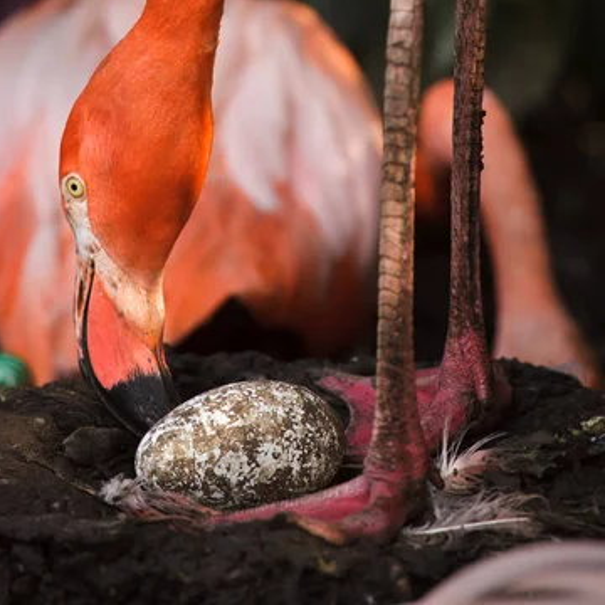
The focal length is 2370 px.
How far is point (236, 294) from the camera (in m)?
1.398
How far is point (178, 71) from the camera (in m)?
1.073
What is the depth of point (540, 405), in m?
1.114
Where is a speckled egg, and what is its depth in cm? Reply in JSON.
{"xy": [244, 446], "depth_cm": 100.7}
